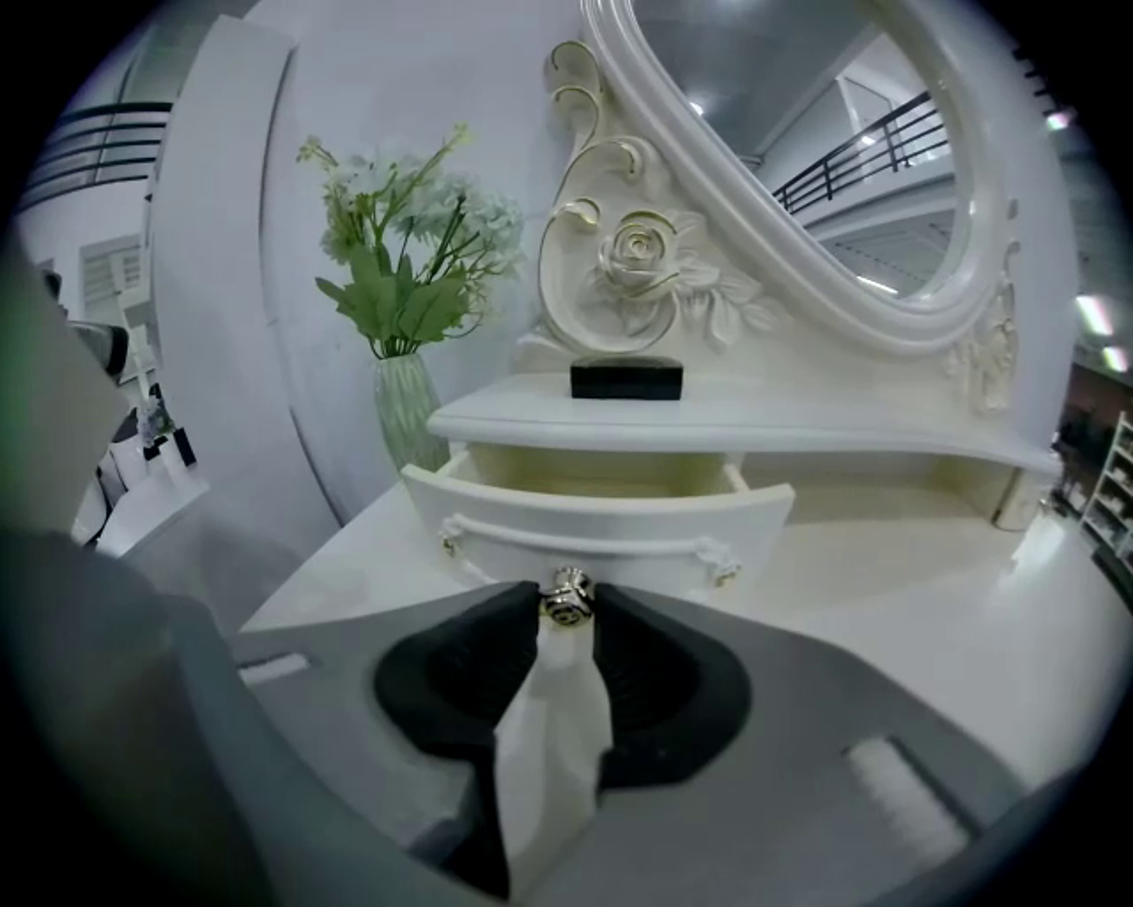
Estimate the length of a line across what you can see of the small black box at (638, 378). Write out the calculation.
Real size ≈ 6.4 cm
Edges: (570, 377), (682, 380)
Size in the image = sqrt((682 - 570)^2 + (380 - 377)^2) = 112 px
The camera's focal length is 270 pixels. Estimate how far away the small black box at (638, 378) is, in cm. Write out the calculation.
Distance = focal length * real size / size in the image = 270 * 6.4 / 112 = 15.4 cm
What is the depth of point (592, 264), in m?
0.199
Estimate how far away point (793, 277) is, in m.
0.160
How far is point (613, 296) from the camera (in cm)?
20.6
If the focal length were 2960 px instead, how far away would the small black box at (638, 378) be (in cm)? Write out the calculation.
Distance = focal length * real size / size in the image = 2960 * 6.4 / 112 = 169.1 cm
